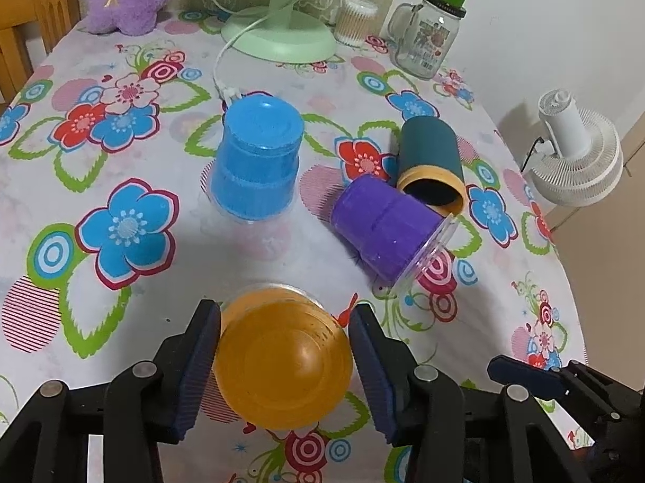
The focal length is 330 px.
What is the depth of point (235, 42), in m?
0.398
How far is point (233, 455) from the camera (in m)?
0.165
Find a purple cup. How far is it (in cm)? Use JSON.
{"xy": [390, 230], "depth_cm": 21.0}
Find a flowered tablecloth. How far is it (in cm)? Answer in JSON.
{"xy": [66, 225], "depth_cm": 22.5}
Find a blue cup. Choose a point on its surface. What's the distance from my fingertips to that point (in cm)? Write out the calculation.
Where the fingertips would meet: pixel (280, 308), depth ≈ 13.1 cm
Blue cup: pixel (257, 162), depth ≈ 20.6 cm
Forward = object depth - fingertip depth = 20.6 - 13.1 = 7.5 cm
Right of the fingertips ≈ -1.5 cm
Down from the fingertips ≈ -7.4 cm
Distance = √(forward² + right² + down²) = √(7.5² + (-1.5)² + (-7.4)²) = 10.6 cm
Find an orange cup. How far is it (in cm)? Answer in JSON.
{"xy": [284, 363], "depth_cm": 11.1}
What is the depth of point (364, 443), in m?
0.180
